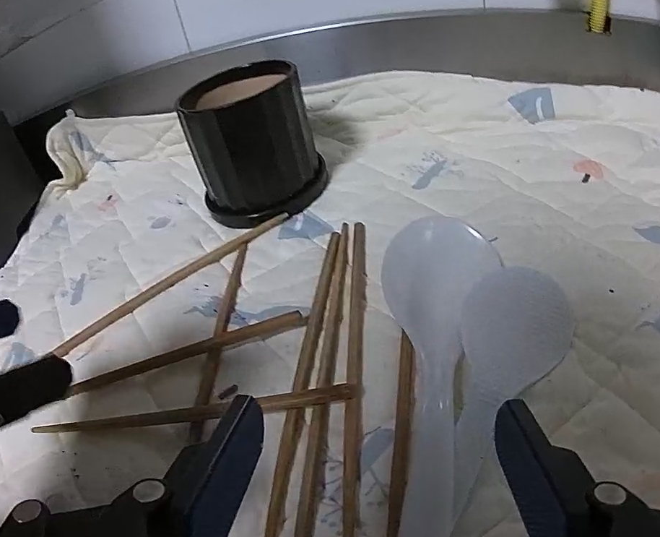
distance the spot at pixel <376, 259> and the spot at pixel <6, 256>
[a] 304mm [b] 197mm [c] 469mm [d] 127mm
[c] 469mm
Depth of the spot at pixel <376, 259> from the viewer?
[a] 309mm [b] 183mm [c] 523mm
[a] 309mm
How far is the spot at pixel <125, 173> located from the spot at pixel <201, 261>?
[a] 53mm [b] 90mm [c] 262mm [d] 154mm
[c] 262mm
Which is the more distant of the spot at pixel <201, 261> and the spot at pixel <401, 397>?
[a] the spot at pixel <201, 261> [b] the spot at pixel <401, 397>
[a] the spot at pixel <201, 261>
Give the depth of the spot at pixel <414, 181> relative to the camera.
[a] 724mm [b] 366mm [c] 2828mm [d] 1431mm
[b] 366mm
